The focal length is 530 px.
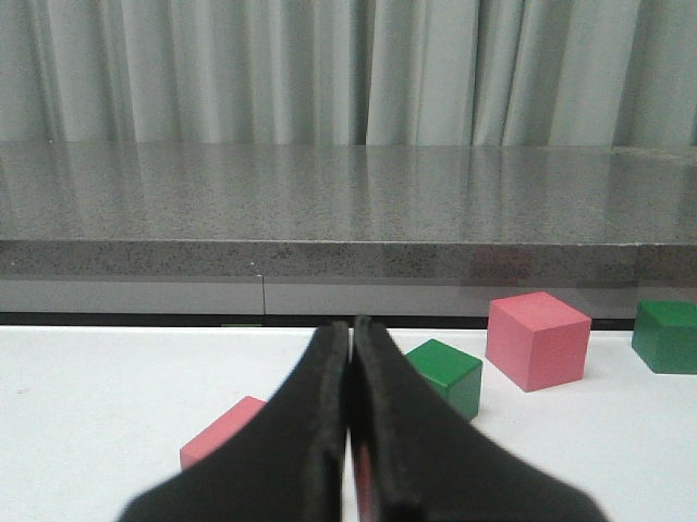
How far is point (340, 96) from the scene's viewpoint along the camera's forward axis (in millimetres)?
1122

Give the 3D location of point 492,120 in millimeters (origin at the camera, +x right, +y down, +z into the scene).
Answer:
(299, -244, 1119)

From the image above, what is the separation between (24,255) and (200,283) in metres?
0.179

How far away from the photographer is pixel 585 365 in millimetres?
498

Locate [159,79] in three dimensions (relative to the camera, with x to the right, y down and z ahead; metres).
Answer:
(-0.405, -0.335, 1.147)

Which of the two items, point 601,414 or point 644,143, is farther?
point 644,143

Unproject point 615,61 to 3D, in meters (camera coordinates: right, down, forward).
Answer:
(0.531, -0.350, 1.074)

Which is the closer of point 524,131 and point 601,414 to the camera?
point 601,414

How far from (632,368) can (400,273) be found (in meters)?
0.229

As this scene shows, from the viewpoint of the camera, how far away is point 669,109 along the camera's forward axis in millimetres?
1128

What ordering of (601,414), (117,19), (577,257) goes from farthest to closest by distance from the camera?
(117,19) > (577,257) > (601,414)

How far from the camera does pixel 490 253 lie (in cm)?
53.6

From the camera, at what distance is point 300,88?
1.142 metres

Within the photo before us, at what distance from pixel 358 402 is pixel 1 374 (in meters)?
0.510

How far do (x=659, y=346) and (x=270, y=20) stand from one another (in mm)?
922

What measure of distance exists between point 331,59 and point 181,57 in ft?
1.055

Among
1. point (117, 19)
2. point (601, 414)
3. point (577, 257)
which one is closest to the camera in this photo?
point (601, 414)

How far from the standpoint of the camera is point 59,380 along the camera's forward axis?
48.0 centimetres

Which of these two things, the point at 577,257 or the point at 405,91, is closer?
the point at 577,257

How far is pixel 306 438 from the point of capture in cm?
7.1

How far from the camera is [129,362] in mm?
508

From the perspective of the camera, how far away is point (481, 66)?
3.612 feet

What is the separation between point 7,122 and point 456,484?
1.359 meters
